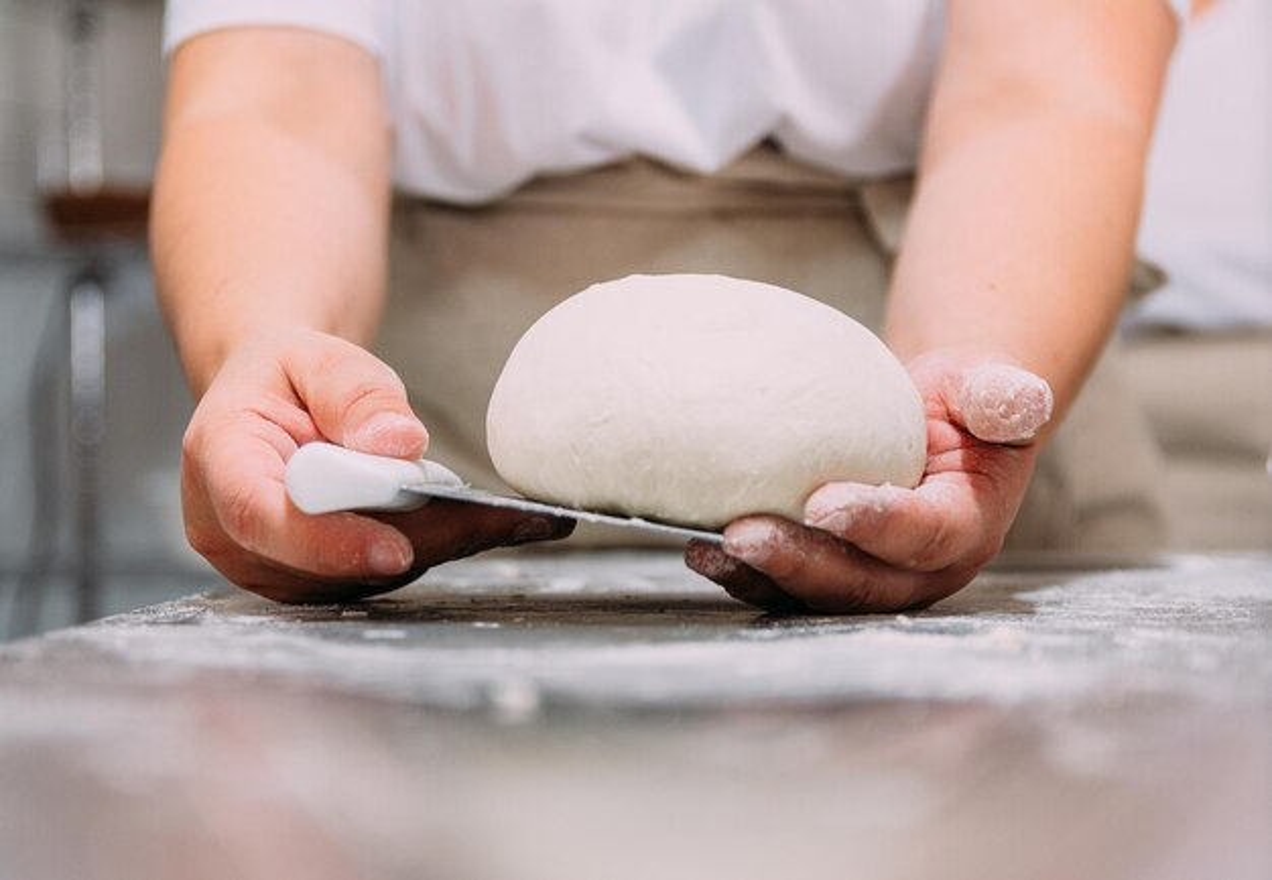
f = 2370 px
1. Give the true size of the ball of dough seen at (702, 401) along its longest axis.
0.18 m
